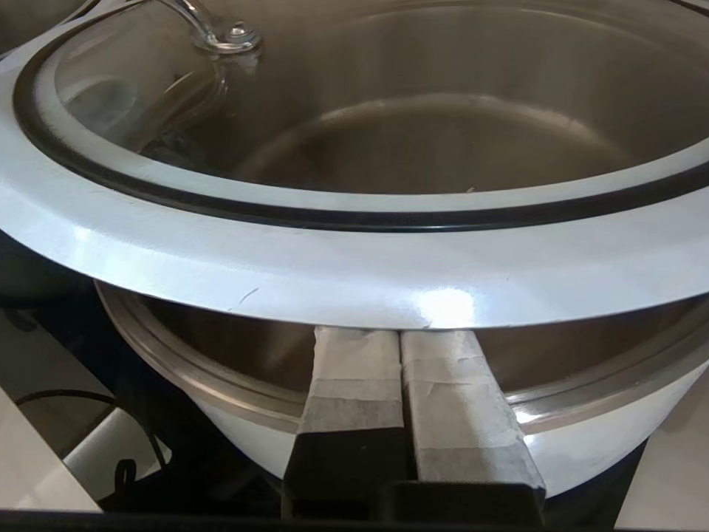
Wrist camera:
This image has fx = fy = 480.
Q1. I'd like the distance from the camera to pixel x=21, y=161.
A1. 12.0 centimeters

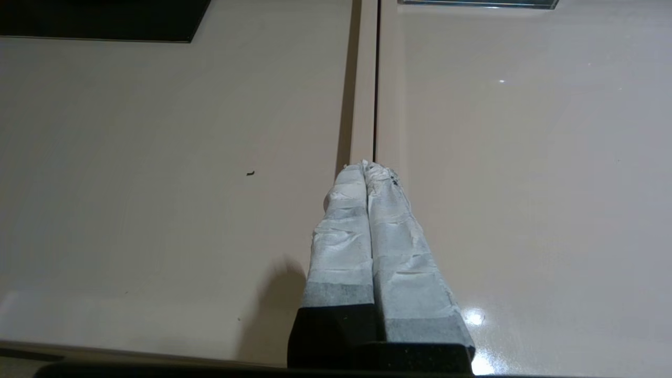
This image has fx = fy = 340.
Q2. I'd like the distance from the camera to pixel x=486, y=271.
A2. 21.8 centimeters

